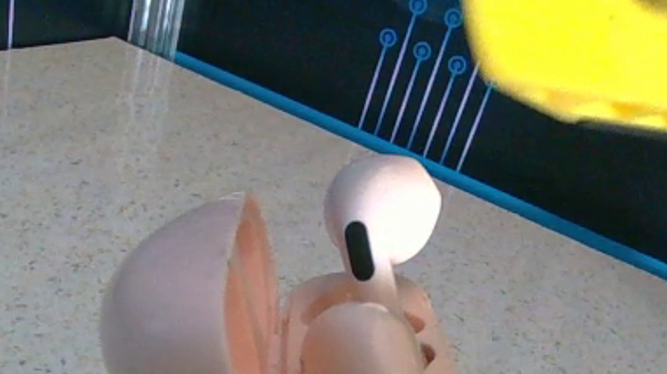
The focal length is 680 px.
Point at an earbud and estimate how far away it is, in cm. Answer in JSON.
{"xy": [361, 371], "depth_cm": 6.7}
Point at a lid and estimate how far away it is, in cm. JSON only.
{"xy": [189, 304], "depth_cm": 6.4}
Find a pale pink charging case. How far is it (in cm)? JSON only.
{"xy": [202, 345], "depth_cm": 6.2}
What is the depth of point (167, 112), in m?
0.57
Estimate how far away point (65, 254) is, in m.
0.36
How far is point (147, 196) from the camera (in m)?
0.44
